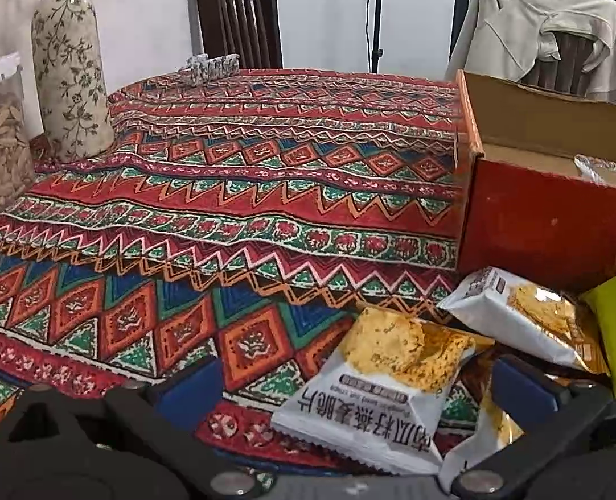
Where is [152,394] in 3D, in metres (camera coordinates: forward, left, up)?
(0.096, 0.039, -0.035)

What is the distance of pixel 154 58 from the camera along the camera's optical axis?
2.148 ft

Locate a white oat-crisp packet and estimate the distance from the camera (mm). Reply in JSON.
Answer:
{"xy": [391, 388], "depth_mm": 139}

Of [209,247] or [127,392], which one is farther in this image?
[209,247]

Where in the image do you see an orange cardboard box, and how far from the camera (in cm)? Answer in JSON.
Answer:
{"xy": [562, 218], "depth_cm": 18.1}

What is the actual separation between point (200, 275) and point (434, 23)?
179.9cm

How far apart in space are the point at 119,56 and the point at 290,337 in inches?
22.83

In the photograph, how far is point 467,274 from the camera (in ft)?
0.72

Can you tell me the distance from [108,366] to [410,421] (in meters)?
0.13

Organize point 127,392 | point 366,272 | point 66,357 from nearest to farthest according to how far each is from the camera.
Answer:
point 127,392
point 66,357
point 366,272

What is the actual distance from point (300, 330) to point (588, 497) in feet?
0.51

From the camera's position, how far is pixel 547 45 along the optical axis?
938 millimetres

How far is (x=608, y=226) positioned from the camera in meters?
0.17

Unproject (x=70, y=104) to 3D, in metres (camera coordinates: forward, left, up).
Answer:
(0.343, 0.229, 0.136)

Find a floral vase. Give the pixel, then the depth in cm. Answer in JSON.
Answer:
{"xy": [69, 64], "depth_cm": 32.4}

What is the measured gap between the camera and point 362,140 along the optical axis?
377mm

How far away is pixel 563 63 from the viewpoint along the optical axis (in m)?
0.96

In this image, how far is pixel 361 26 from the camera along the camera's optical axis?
167.8cm

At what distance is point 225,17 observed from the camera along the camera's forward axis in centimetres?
81.4

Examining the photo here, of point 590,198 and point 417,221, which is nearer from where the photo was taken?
point 590,198
